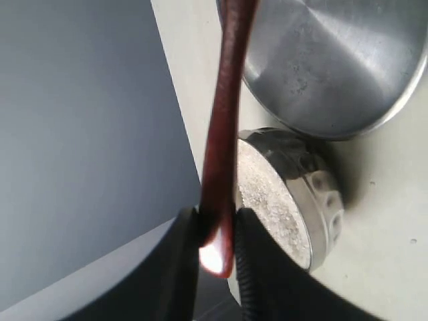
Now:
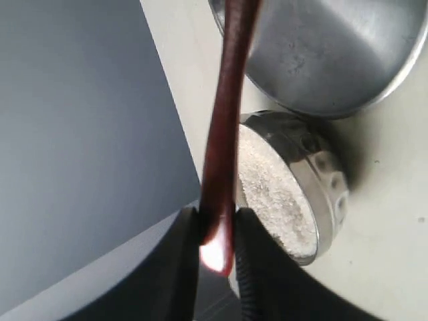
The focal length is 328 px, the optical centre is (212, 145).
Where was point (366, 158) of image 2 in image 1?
[361, 179]
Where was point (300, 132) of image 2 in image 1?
[299, 151]
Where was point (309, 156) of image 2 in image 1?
[306, 175]
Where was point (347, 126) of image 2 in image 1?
[345, 148]
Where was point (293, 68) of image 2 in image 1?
[296, 89]
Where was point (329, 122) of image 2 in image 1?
[327, 143]
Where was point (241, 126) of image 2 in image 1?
[241, 141]
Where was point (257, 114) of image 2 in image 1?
[259, 131]
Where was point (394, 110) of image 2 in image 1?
[390, 137]
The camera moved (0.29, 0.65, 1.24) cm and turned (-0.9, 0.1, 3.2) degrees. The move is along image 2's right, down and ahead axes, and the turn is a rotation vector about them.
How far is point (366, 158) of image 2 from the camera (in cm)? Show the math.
Match in image 1: (361, 179)
Lens distortion: small
Without the rotation = (361, 179) rotated by (0.9, -0.1, -3.2) degrees = (362, 165)
Disparity in y = 165 - 158 = 7 px, too small to triangulate
Depth ~ 25.2 cm
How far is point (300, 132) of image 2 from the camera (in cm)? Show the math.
Match in image 1: (299, 151)
Lens distortion: small
Without the rotation = (299, 151) rotated by (0.9, -0.1, -3.2) degrees = (298, 141)
Disparity in y = 141 - 132 = 9 px, too small to triangulate
Depth ~ 25.0 cm
